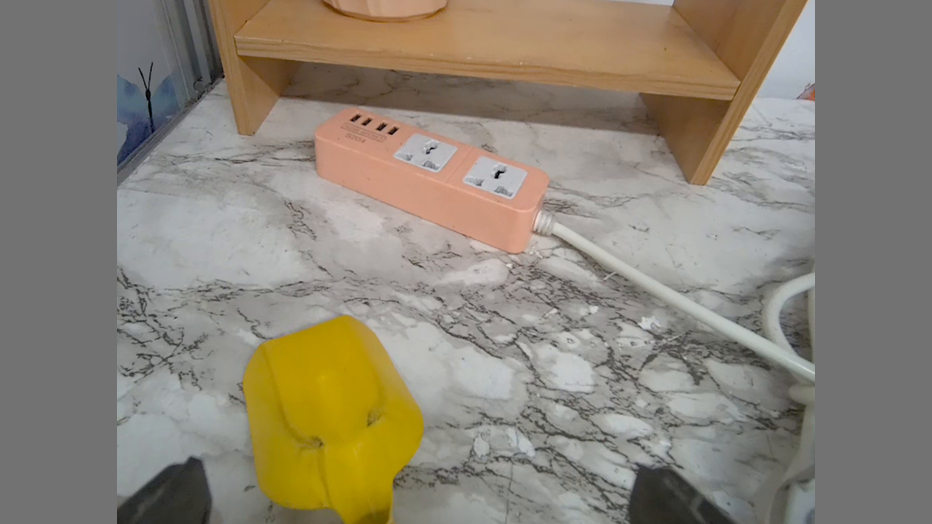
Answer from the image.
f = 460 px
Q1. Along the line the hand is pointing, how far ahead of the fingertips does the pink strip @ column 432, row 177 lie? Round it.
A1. 20 centimeters

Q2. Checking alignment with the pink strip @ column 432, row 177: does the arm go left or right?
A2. right

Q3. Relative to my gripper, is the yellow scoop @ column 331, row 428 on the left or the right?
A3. left

